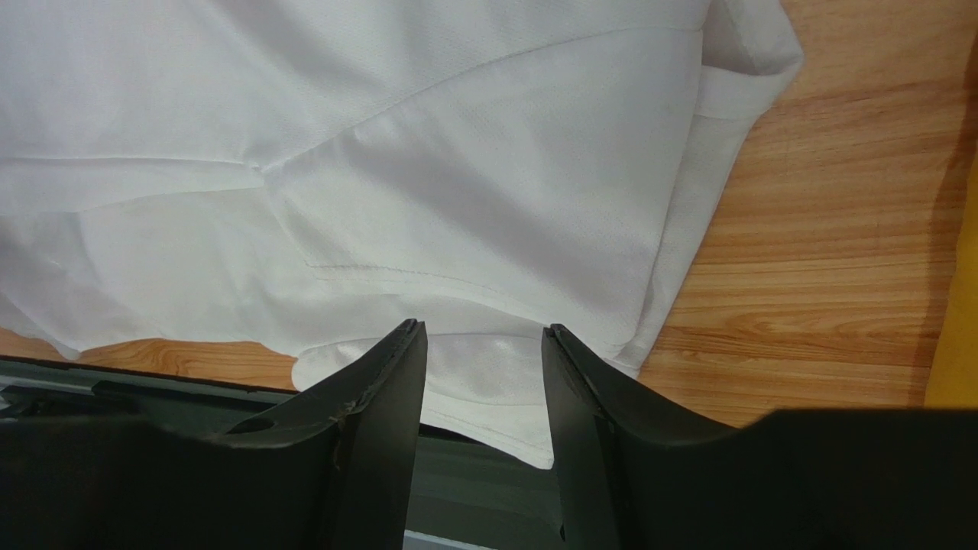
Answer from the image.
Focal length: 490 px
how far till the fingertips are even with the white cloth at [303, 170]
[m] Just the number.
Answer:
0.096
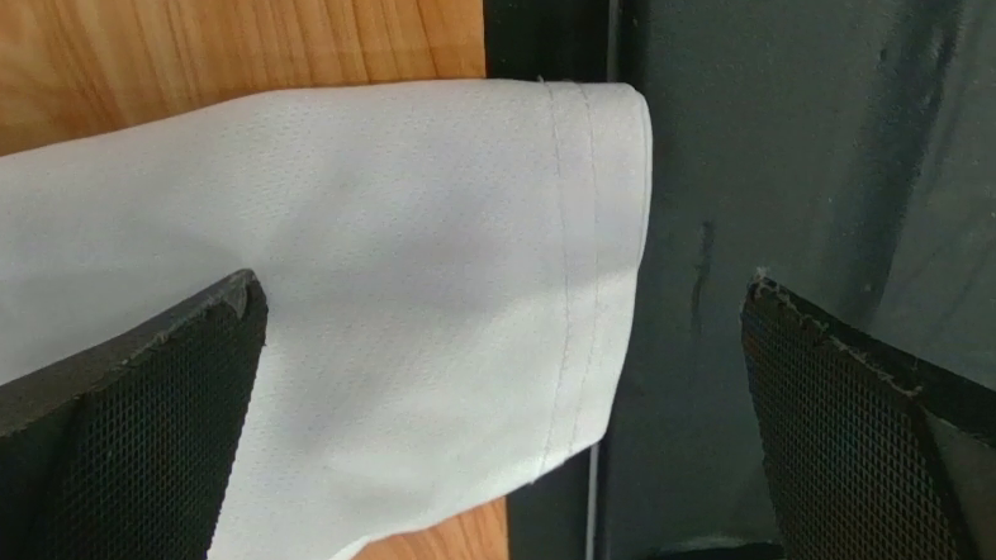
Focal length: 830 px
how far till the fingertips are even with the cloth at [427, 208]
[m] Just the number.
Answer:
0.013
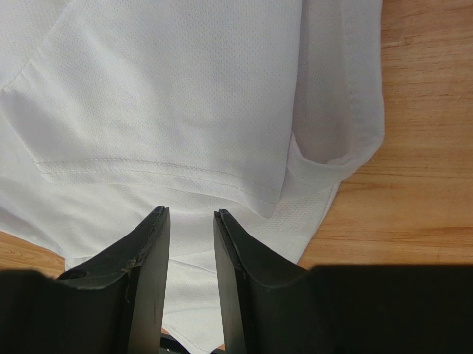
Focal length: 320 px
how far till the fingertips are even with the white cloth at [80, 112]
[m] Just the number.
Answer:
0.069
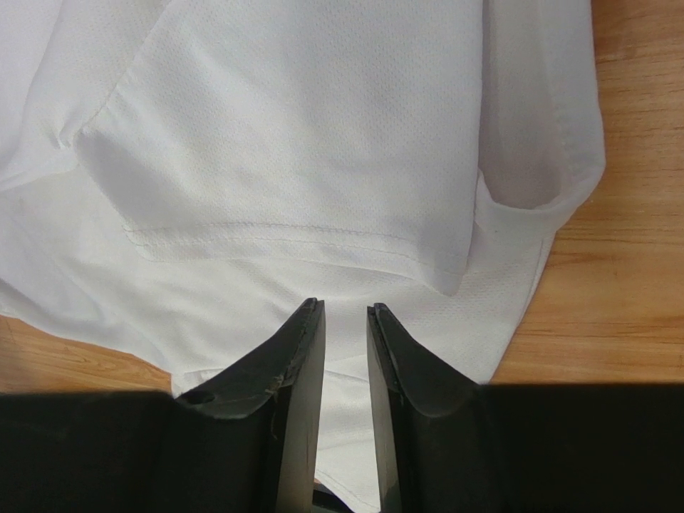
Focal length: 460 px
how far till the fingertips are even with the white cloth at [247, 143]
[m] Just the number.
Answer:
0.068
